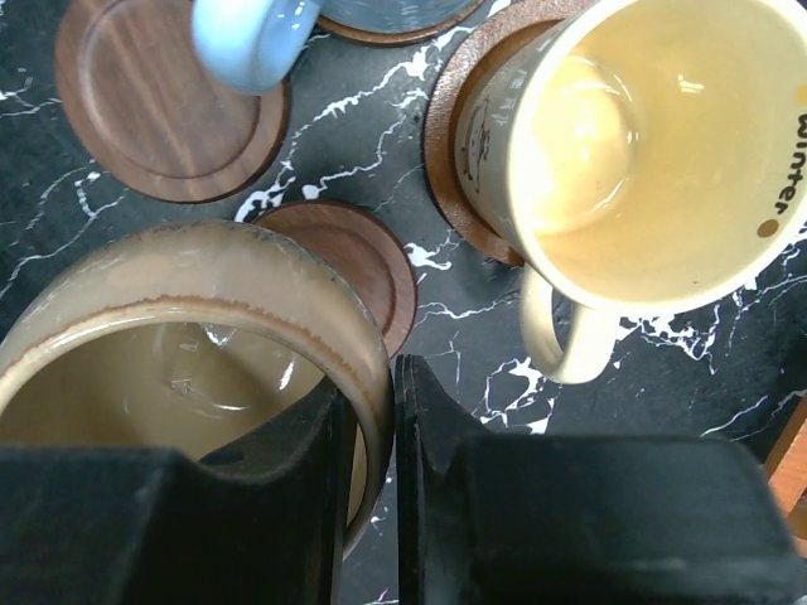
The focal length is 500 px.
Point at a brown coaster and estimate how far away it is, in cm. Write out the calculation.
Location: (351, 240)
Edges: (297, 202), (414, 316)
Size in the image = √((414 − 297)² + (316 − 202)²) = 163 px
True size ≈ 7.3 cm
Distance = focal length × true size / size in the image = 500 × 7.3 / 163 = 22.4 cm
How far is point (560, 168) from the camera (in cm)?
20.4
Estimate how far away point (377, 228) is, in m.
0.218
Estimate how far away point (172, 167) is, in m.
0.206
